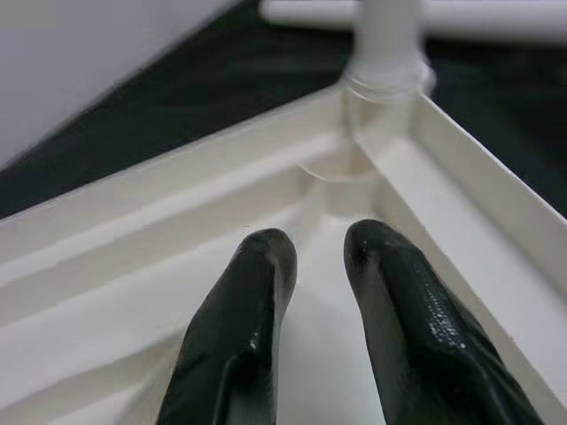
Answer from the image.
- Which of the two, the spot at (64, 137) or the spot at (166, 248), is further from the camera?
A) the spot at (166, 248) B) the spot at (64, 137)
- B) the spot at (64, 137)
- Depth of the spot at (166, 221) from the viewer?
A) 19.8cm B) 156.3cm C) 78.5cm D) 39.5cm
- A) 19.8cm
- Judging by depth only, is the spot at (511, 266) nearer to the viewer than the spot at (72, 266)?
A) No B) Yes
- B) Yes
- Which of the spot at (388, 267) or the spot at (25, 332) is the shorter distance from the camera?
A) the spot at (25, 332) B) the spot at (388, 267)
- B) the spot at (388, 267)
- Find the distance between the spot at (72, 266) and the spot at (511, 266).
A) 22.0cm B) 11.4cm
- A) 22.0cm
- I want to know how far the spot at (388, 267) is from the spot at (64, 137).
A) 74.9cm B) 36.0cm C) 155.6cm
- B) 36.0cm
